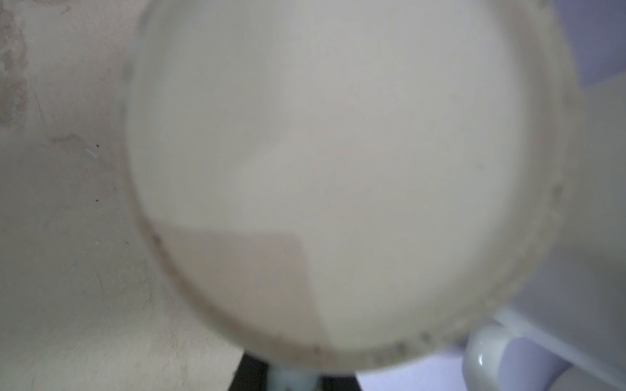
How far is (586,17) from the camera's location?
13.4 centimetres

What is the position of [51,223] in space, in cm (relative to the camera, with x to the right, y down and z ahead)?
(-15.1, 1.5, 13.2)

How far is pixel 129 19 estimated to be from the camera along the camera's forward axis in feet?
0.451

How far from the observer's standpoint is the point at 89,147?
0.134 meters

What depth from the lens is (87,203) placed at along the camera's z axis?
0.133 m

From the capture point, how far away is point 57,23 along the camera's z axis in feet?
0.450

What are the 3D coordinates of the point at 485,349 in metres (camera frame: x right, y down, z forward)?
(0.078, 0.066, 0.116)

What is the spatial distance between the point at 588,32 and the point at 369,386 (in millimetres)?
205

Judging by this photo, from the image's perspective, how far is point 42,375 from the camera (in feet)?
0.421

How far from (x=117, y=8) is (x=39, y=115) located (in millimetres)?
76

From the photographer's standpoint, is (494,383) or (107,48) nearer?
(494,383)

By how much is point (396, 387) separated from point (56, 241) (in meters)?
0.200

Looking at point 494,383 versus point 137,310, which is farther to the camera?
point 137,310

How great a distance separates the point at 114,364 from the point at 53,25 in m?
0.191

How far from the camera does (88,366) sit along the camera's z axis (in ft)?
0.422

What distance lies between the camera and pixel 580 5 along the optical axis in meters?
0.134

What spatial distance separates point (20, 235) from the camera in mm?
132

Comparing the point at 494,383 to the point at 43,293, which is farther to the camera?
the point at 43,293

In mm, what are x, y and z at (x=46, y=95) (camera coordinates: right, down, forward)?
(-159, -56, 135)

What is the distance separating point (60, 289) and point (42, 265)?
17 millimetres

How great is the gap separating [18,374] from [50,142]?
0.406ft
